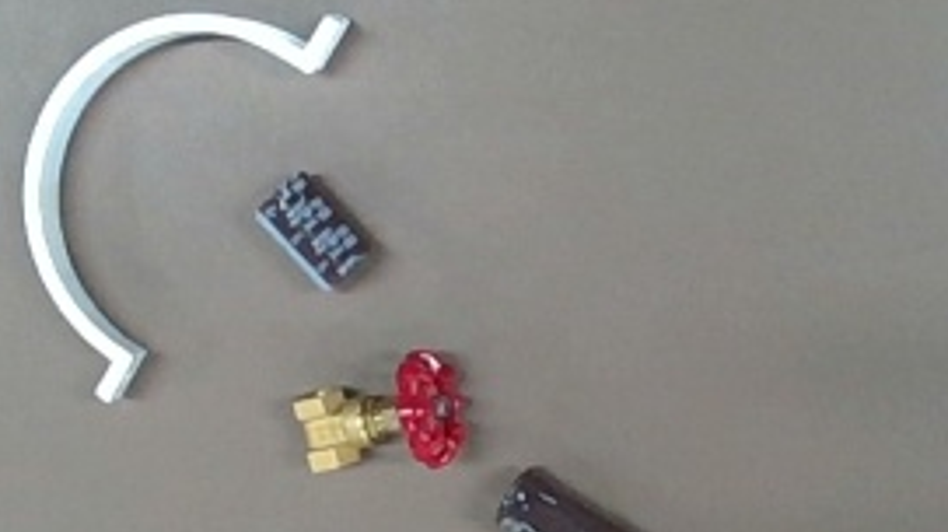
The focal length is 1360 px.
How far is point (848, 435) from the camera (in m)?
0.616
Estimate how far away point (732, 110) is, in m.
0.592
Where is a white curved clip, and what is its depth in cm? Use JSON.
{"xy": [309, 54], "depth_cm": 57.9}
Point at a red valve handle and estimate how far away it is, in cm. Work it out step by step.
Position in the image: (432, 407)
Opposite edges: (430, 351), (430, 467)
Size in pixels = 467 − 351 = 116 px
Physical size ≈ 5.0 cm
Distance = focal length × physical size ÷ size in pixels = 1360 × 5.0 ÷ 116 = 58.6 cm
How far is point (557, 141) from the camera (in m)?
0.600
